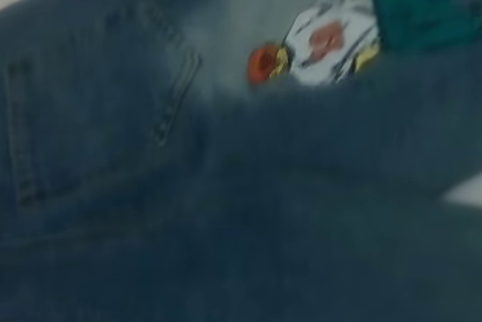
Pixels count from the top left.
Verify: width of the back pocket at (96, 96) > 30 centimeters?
No.
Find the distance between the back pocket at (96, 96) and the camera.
The depth is 23.4 inches.
